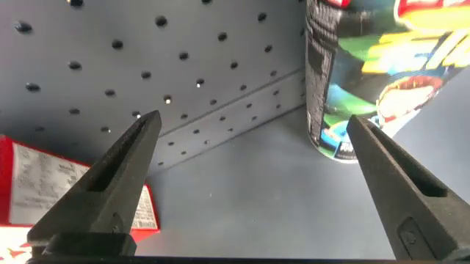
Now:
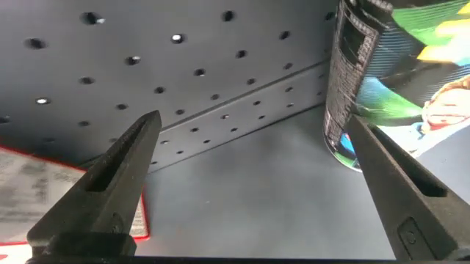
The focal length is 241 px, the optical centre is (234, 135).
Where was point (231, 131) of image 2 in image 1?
[228, 131]
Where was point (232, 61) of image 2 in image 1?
[227, 71]
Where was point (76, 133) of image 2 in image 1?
[96, 138]
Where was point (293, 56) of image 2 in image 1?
[276, 65]
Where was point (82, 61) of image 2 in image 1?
[107, 77]
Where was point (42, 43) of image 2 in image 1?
[78, 65]
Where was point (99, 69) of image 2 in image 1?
[119, 83]
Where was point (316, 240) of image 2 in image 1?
[307, 221]
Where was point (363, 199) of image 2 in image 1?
[344, 183]
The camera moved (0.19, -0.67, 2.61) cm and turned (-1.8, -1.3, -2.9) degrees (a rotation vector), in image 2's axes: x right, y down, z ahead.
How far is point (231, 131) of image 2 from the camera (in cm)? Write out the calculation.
In image 1: (228, 131)
Lens distortion: small
Without the rotation = (228, 131) rotated by (1.8, 1.3, 2.9) degrees = (234, 123)
Parallax in y = 123 − 131 = -8 px, too small to triangulate
Depth by eye ≈ 19.4 cm
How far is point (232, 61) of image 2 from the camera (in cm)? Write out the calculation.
In image 1: (227, 71)
Lens distortion: small
Without the rotation = (227, 71) rotated by (1.8, 1.3, 2.9) degrees = (236, 63)
Parallax in x = 236 − 232 = 4 px, too small to triangulate
Depth by eye ≈ 13.1 cm
